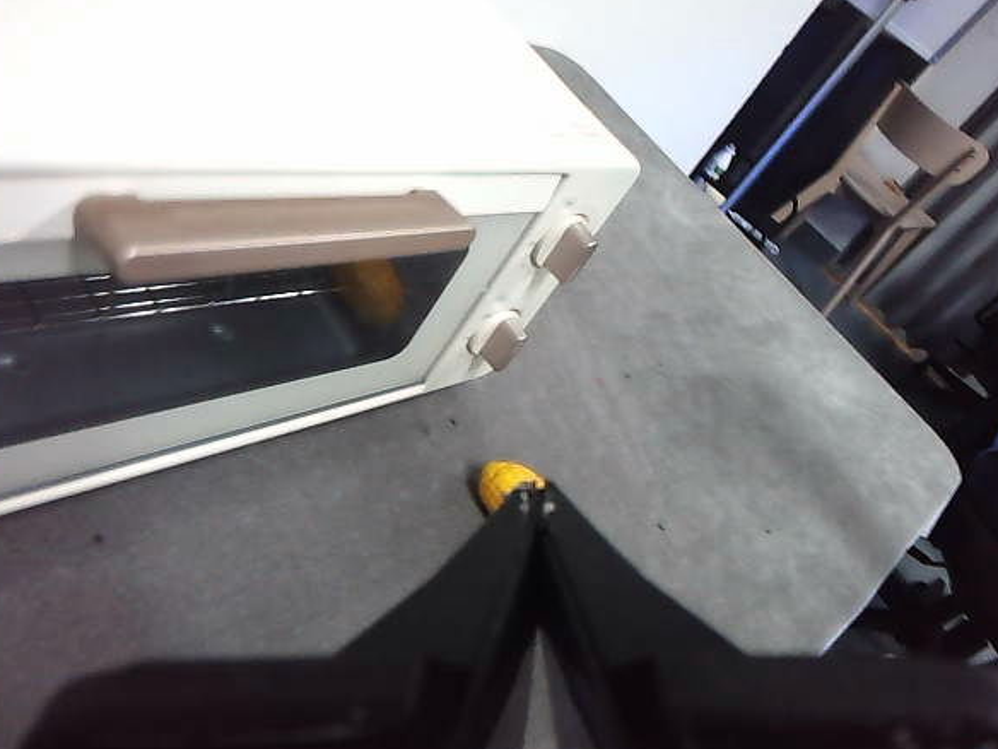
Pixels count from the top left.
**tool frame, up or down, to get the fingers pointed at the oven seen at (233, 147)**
up

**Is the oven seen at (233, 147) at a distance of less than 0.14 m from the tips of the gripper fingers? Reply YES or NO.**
NO

